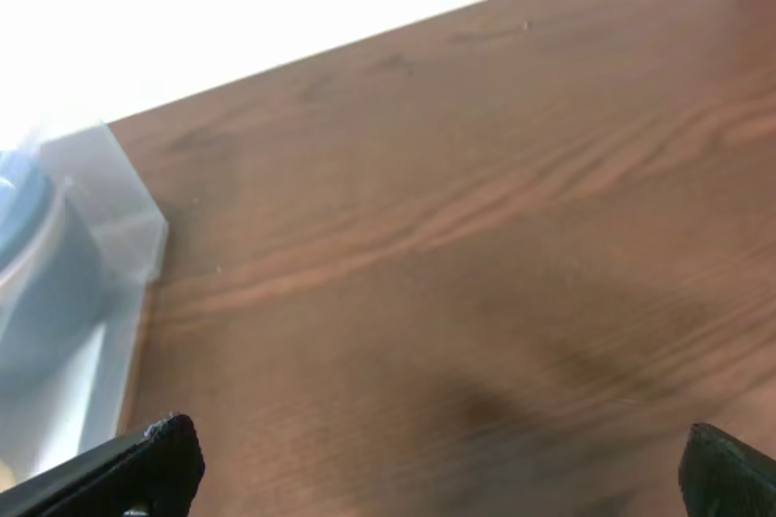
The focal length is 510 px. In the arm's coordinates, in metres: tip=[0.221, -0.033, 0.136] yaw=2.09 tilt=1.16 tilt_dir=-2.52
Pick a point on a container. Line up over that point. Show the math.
Container: pixel (104, 202)
Going straight down, the gripper lands: below the picture
Gap right in the picture ≈ -0.254 m
Gap up in the picture ≈ 0.229 m
Picture right, in the arm's axes = (cos(yaw), sin(yaw)) = (cos(2.09), sin(2.09)) = (-0.496, 0.868)
Picture up, in the arm's axes = (-sin(yaw), cos(yaw)) = (-0.868, -0.496)
Move = gap right × picture right + gap up × picture up = -0.254 × (-0.496, 0.868) + 0.229 × (-0.868, -0.496) = (-0.073, -0.334) m
New position = tip + move = (0.221, -0.033) + (-0.073, -0.334) = (0.148, -0.367) m
Length of the move = √((-0.073)² + (-0.334)²) = 0.342 m
Lined up to begin with (within 0.02 m)? 0.342 ≥ 0.02, so no
